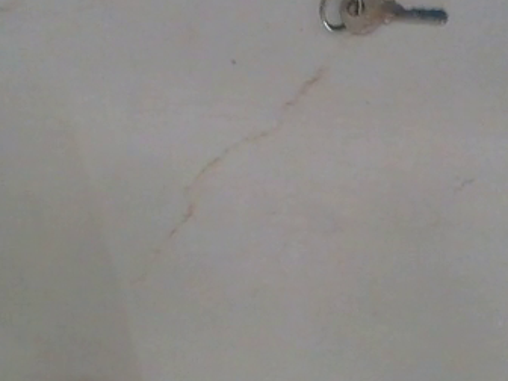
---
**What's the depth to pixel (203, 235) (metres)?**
roughly 0.214 metres

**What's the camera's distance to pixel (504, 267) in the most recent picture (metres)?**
roughly 0.189 metres

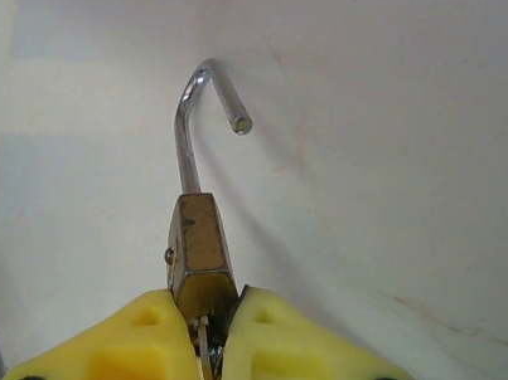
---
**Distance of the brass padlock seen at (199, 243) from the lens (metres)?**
roughly 0.093 metres

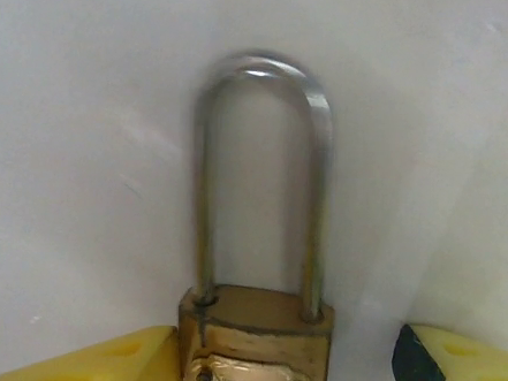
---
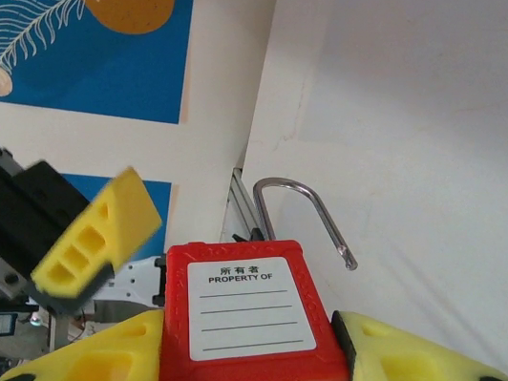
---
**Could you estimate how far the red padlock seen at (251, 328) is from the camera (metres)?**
roughly 0.080 metres

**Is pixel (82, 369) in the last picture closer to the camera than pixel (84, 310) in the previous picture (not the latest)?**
yes

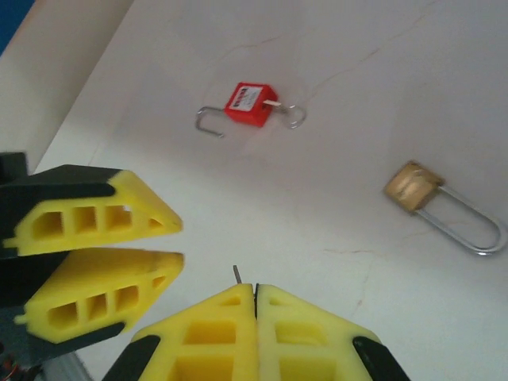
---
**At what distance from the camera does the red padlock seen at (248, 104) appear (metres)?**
roughly 0.311 metres

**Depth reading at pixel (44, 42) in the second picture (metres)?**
roughly 0.240 metres

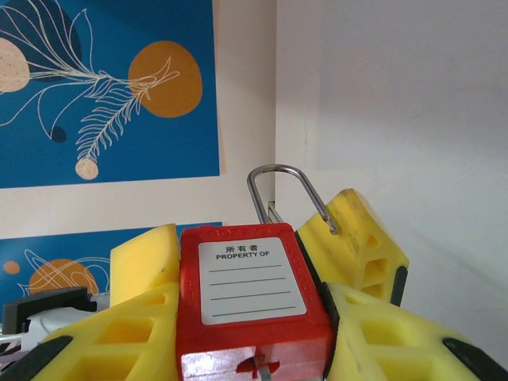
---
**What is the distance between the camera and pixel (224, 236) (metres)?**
roughly 0.097 metres

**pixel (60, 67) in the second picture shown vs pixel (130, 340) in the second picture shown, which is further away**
pixel (60, 67) in the second picture shown

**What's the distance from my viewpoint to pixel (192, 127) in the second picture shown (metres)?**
roughly 0.153 metres

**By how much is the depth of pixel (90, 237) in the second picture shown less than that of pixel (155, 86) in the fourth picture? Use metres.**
0.459 metres

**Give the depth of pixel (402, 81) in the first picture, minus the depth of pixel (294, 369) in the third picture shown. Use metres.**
0.115 metres

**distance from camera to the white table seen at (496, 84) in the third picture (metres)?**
roughly 0.068 metres

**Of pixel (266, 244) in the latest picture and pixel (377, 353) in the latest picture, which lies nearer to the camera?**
pixel (377, 353) in the latest picture

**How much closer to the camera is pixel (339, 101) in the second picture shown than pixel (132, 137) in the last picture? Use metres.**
0.592 metres

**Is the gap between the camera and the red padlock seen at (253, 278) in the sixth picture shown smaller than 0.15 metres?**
yes

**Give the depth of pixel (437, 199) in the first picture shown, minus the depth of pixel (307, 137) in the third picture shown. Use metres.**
0.117 metres

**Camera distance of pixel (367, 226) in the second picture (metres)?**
roughly 0.109 metres

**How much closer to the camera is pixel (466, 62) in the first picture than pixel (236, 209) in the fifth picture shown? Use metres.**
0.102 metres

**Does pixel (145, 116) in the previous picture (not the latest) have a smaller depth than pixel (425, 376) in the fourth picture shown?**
no

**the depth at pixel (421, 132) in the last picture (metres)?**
roughly 0.250 metres

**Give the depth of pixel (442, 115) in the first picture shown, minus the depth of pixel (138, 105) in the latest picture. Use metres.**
-0.490 metres

